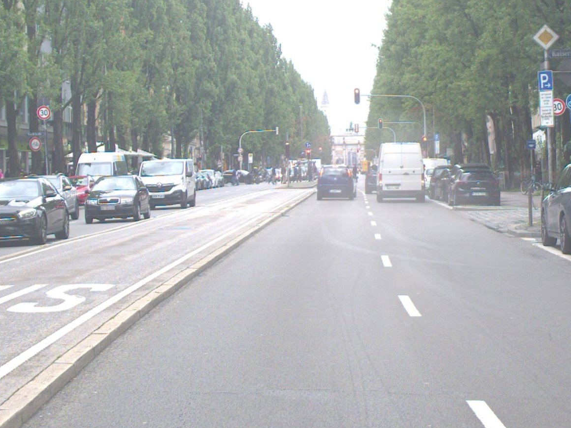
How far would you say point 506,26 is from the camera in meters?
77.8

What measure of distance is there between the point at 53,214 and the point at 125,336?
21.1 meters

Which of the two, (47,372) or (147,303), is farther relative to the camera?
(147,303)

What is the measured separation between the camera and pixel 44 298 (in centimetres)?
1830

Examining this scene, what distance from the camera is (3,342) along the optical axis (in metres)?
13.7

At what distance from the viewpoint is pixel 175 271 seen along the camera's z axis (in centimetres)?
2278

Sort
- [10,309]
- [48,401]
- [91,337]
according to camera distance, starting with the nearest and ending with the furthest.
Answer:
[48,401]
[91,337]
[10,309]

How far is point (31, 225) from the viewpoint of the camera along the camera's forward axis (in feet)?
115

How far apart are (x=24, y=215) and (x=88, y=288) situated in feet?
50.7

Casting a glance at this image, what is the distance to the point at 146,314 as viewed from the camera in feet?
53.5

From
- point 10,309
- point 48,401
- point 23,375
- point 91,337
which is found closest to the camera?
point 48,401

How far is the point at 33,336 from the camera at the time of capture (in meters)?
14.3

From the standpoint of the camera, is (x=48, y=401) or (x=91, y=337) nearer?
(x=48, y=401)

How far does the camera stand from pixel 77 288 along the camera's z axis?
1980 cm

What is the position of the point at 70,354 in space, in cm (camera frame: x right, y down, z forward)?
(-164, 106, 1280)

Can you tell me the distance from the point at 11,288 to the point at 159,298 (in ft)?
8.77

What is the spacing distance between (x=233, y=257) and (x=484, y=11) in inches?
2052

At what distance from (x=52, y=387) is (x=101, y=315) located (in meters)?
5.24

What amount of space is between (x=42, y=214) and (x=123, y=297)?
56.8 feet

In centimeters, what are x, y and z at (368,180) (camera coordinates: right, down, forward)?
(373, -147, 7560)

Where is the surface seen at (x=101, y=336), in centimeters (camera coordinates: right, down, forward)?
(-156, 103, 1424)

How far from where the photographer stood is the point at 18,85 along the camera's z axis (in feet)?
256
